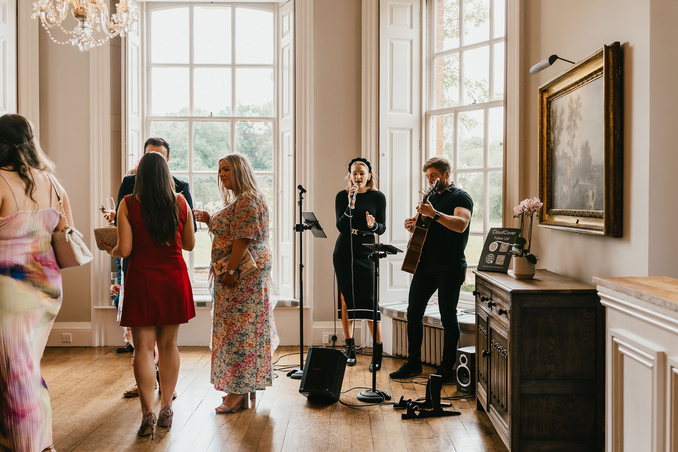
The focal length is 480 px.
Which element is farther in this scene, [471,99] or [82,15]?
[471,99]

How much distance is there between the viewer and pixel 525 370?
7.51ft

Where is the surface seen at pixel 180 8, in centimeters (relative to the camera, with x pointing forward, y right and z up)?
(484, -158, 218)

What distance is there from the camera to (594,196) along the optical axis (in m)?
2.44

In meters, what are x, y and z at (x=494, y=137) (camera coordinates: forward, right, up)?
(4.11, 1.32, 0.75)

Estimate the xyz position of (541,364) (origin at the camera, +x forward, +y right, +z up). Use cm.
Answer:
(228, 96, -65)

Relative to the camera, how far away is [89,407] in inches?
121

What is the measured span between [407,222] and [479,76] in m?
1.65

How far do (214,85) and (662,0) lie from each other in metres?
3.91

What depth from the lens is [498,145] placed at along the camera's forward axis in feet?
13.4

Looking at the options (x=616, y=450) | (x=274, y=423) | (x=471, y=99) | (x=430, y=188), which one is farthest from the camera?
(x=471, y=99)

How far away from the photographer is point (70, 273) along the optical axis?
4.57m

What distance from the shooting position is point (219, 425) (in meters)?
2.80

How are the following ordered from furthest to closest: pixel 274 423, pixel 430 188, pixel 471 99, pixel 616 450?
pixel 471 99
pixel 430 188
pixel 274 423
pixel 616 450

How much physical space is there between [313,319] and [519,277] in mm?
2361

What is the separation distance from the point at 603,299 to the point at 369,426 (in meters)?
1.54

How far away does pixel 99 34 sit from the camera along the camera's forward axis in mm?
4539

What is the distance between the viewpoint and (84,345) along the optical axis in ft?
15.0

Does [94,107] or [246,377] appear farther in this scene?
[94,107]

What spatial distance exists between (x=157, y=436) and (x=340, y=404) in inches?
44.2

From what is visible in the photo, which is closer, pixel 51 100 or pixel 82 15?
pixel 82 15

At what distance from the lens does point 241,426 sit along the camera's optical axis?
278 centimetres

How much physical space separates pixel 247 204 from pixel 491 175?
88.9 inches
